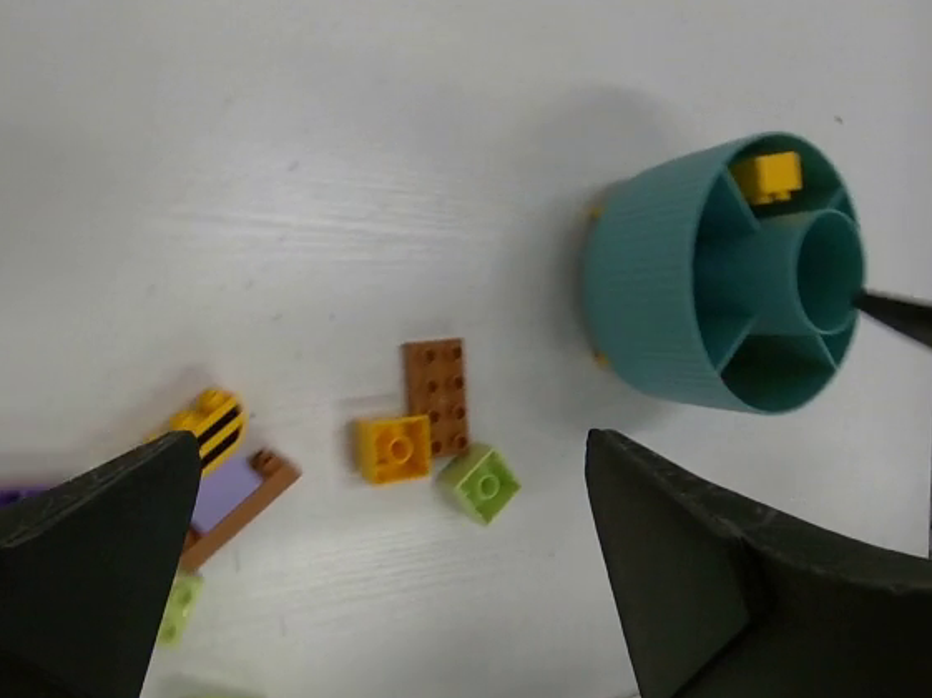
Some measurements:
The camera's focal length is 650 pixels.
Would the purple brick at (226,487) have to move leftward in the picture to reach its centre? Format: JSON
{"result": "no"}
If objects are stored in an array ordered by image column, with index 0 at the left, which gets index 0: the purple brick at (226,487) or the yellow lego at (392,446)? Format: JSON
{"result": "the purple brick"}
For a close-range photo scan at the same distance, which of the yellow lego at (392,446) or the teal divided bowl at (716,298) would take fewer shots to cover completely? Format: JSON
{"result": "the yellow lego"}
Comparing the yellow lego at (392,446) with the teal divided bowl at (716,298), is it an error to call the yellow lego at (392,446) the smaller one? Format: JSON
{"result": "no"}
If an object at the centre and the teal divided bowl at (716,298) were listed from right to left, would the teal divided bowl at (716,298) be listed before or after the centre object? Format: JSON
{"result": "before"}
